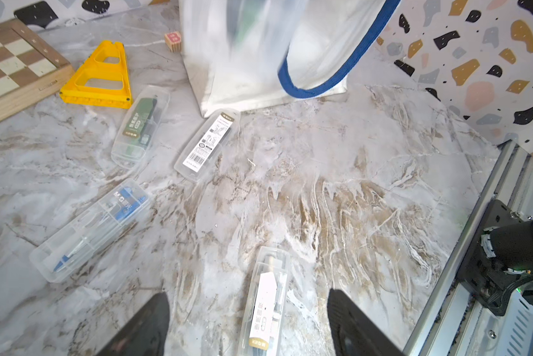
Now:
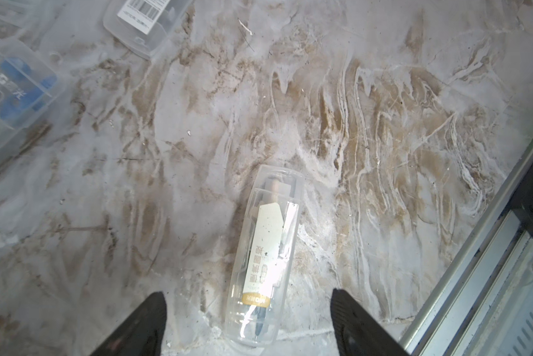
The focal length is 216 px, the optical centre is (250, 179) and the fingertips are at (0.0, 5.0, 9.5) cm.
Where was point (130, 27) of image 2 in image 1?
[188, 169]
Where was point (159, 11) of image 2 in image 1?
[204, 159]
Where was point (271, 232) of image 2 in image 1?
[268, 292]
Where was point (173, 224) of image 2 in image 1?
[203, 287]
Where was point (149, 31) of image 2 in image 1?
[198, 170]
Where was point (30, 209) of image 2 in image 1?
[118, 274]
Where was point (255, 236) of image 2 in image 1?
[257, 295]
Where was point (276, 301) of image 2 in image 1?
[273, 348]
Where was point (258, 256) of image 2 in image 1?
[259, 310]
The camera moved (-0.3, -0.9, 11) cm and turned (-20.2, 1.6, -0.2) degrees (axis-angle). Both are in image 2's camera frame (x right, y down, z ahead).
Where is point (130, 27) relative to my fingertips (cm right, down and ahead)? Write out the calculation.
In image 1: (188, 169)
Lens distortion: small, but non-square pixels can throw off triangulation
Depth ≈ 16.3 cm
Right of the camera ≈ -9.1 cm
Down from the camera ≈ -10.8 cm
Offset = (right, down, depth) − fingertips = (-9.1, -10.8, 16.3) − (0.0, 5.0, 9.5) = (-9.1, -15.8, 6.8) cm
Would closing now pinch that exact spot? no
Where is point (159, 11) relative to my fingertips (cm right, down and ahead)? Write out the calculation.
In image 1: (204, 159)
Lens distortion: small, but non-square pixels can throw off triangulation
Depth ≈ 16.7 cm
Right of the camera ≈ -7.1 cm
Down from the camera ≈ -12.2 cm
Offset = (right, down, depth) − fingertips = (-7.1, -12.2, 16.7) − (0.0, 5.0, 9.5) = (-7.1, -17.2, 7.2) cm
Would closing now pinch that exact spot? no
